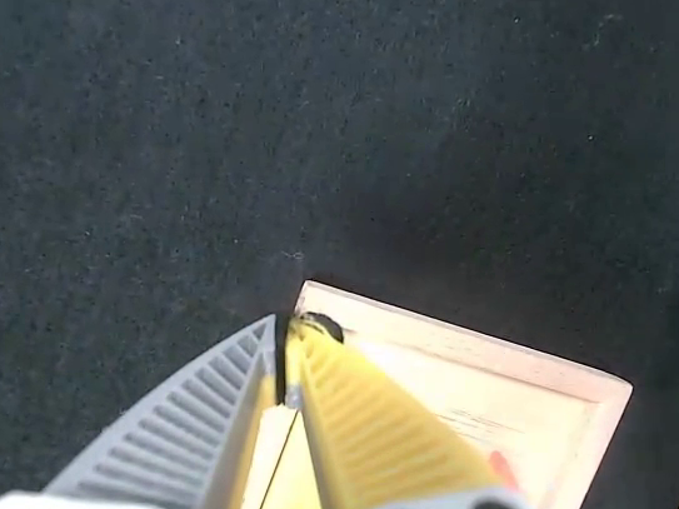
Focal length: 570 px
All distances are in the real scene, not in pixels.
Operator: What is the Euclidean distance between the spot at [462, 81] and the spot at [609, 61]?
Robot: 4.7 centimeters
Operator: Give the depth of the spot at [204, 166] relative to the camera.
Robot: 16.1 centimeters
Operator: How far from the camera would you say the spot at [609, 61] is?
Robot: 17.8 centimeters
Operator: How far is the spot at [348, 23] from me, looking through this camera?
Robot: 16.1 centimeters
